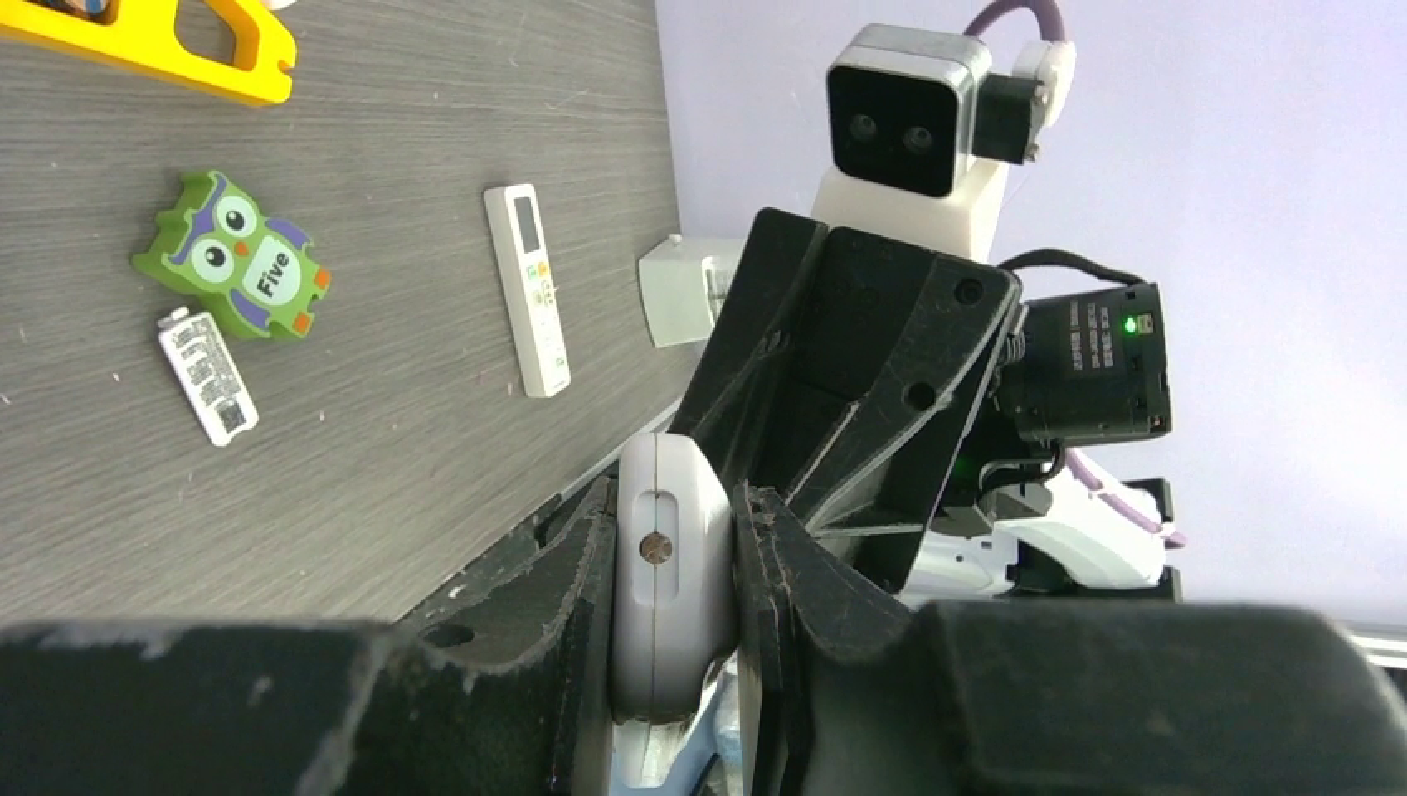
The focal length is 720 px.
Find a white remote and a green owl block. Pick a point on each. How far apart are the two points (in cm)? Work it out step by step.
White remote: at (515, 219), depth ≈ 48.5 cm
Green owl block: at (226, 256), depth ≈ 29.7 cm
Difference in the image plane ≈ 9.5 cm
Depth difference = 48.5 − 29.7 = 18.8 cm
Straight-line distance = √(difference in the image plane² + depth difference²) = √(9.5² + 18.8²) = 21.1 cm
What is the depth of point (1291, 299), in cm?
66.9
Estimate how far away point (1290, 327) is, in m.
0.68
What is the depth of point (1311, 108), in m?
0.62
